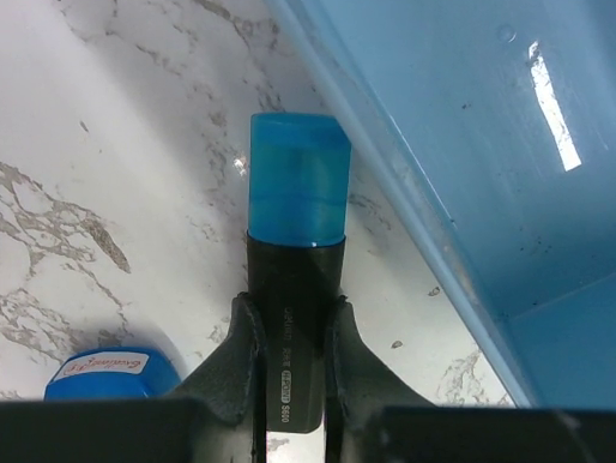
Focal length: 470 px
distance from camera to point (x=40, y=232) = 5.7 in.
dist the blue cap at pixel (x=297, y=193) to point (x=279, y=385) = 2.4 in.
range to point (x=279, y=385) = 5.5 in.
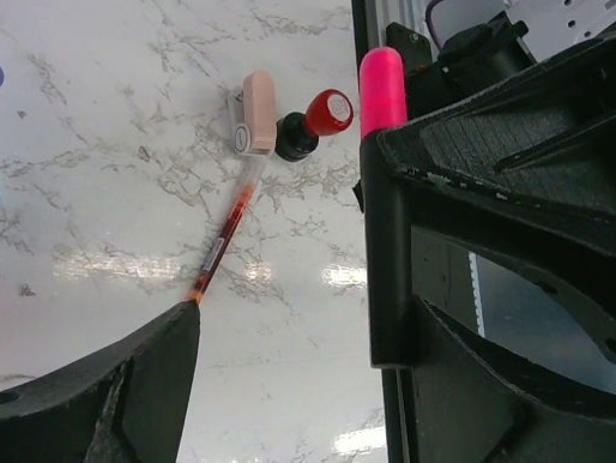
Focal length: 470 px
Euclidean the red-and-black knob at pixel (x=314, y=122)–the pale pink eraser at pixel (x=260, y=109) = 1.8 in.
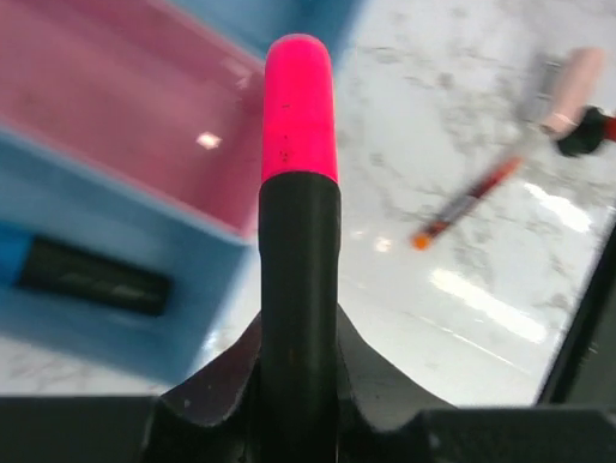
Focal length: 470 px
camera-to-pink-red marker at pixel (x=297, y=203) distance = 3.4 in.
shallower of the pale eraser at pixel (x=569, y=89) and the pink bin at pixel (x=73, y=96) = The pink bin.
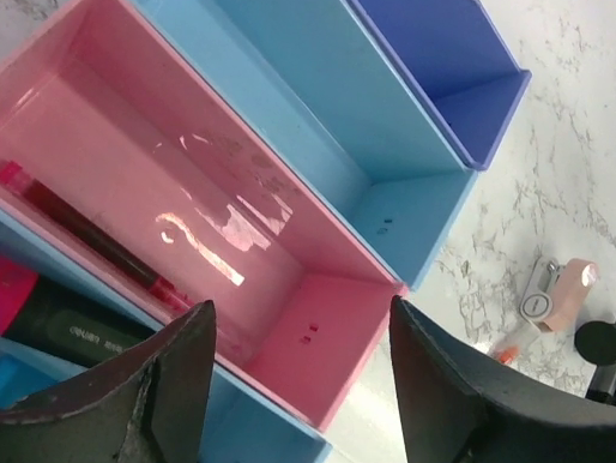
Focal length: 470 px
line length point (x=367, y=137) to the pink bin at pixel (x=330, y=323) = 4.1 in.
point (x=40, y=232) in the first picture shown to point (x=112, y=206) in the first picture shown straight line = 1.0 in.
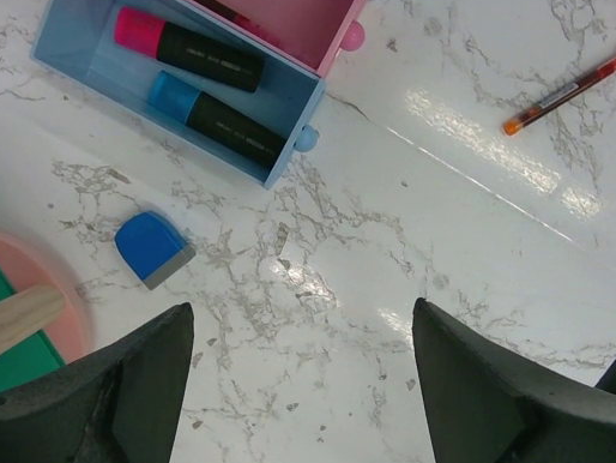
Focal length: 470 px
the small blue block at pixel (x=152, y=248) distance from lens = 14.0 in.
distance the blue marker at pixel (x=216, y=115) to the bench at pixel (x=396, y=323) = 8.6 in.
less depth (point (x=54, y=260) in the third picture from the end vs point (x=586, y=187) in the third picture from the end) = Point (x=54, y=260) in the third picture from the end.
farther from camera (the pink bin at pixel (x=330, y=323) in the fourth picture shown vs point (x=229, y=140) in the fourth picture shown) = The pink bin at pixel (x=330, y=323) in the fourth picture shown.
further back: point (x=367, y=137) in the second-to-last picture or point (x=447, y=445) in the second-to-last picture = Point (x=367, y=137) in the second-to-last picture.
